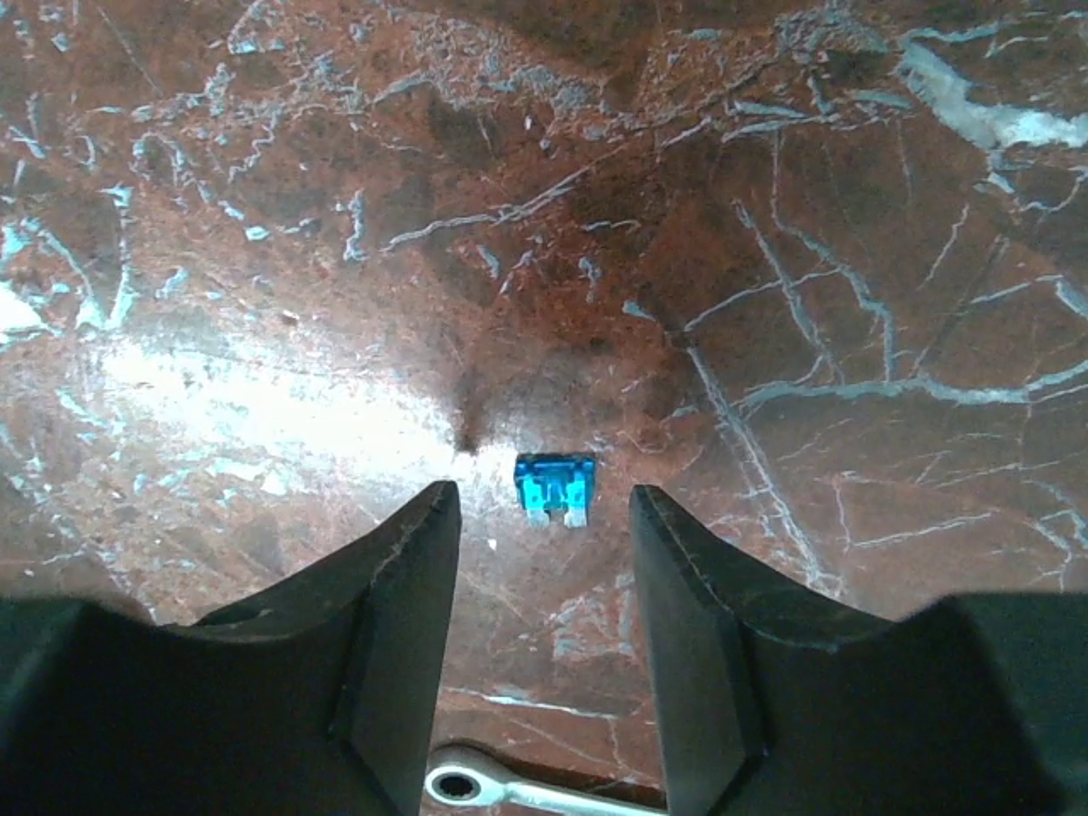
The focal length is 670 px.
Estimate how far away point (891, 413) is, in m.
0.150
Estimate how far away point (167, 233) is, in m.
0.134
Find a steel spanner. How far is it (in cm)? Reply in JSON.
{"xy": [466, 777], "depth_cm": 21.4}
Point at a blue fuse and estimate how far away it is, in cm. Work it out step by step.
Position in the image: (553, 483)
Endpoints: (517, 490), (592, 490)
Size in pixels = 592 - 517 = 75 px
True size ≈ 1.8 cm
Depth = focal length × true size / size in pixels = 670 × 1.8 / 75 = 16.1 cm
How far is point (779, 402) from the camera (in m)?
0.150
